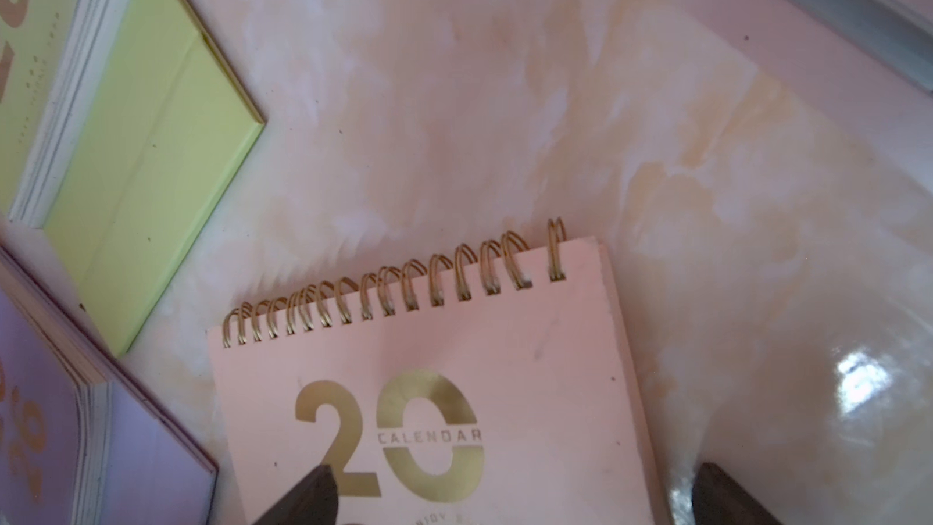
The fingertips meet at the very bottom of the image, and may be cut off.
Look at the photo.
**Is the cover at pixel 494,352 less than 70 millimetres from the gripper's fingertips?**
Yep.

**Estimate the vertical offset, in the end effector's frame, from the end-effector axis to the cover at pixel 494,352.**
Up 26 millimetres.

